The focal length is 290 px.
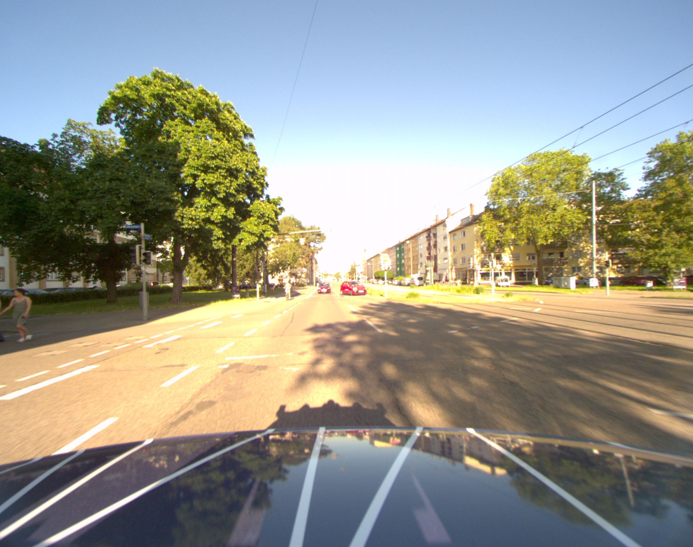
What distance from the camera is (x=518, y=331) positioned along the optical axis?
8.63 metres

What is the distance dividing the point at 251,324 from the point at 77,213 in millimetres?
11032

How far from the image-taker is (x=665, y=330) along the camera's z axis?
28.1ft

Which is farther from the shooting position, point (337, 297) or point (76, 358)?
point (337, 297)

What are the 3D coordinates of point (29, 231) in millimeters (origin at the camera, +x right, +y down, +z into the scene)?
(-17918, -2336, 14828)

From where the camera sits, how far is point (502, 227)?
58942 mm

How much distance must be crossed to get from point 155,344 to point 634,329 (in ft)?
43.8

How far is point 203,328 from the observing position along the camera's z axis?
398 inches

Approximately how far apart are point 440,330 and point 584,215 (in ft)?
150

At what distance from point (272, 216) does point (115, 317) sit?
1022 cm

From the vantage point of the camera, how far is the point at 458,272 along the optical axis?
6738 cm

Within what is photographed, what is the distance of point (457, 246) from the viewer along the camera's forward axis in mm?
68647

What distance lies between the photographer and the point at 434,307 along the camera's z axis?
15644 millimetres

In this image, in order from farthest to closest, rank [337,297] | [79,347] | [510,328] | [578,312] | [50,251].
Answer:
[337,297] → [50,251] → [578,312] → [510,328] → [79,347]

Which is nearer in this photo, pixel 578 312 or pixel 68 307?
pixel 578 312

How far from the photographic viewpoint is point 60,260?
15268 mm

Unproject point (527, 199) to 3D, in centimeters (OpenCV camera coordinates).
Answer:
(2756, -1135, 4746)

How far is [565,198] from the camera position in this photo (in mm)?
44296

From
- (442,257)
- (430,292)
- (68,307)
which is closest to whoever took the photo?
(68,307)

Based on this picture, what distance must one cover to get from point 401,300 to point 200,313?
12.3 metres

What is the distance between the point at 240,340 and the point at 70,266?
15823mm

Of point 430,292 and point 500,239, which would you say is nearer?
point 430,292

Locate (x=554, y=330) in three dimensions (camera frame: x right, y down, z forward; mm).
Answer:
(5933, 1679, 8818)
